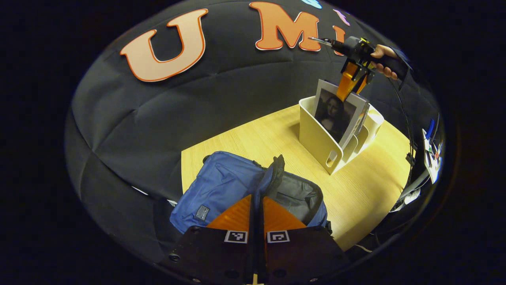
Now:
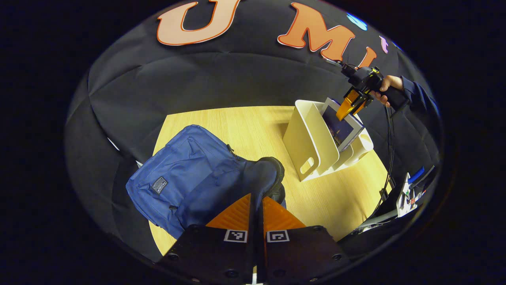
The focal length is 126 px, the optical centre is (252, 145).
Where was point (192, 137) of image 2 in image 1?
[219, 163]
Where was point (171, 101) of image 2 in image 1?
[180, 137]
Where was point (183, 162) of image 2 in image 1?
[218, 187]
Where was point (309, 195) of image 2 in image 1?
[343, 184]
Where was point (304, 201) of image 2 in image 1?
[340, 191]
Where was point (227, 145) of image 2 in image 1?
[253, 161]
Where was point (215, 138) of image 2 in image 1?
[240, 158]
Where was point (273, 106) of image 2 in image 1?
[278, 112]
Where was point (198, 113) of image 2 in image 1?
[211, 140]
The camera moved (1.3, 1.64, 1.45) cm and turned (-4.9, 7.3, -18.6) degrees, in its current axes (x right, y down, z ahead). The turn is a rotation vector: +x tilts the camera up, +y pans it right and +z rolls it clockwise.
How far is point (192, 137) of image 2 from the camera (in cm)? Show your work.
In image 1: (219, 163)
Lens distortion: small
Corrected for the turn = (219, 163) rotated by (4.9, -7.3, 18.6) degrees = (199, 138)
Disparity in x = 199 - 192 = 7 px, too small to triangulate
Estimated depth ≈ 34.0 cm
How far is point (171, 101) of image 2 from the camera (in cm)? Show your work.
In image 1: (180, 137)
Lens distortion: too large to triangulate
Estimated depth ≈ 45.6 cm
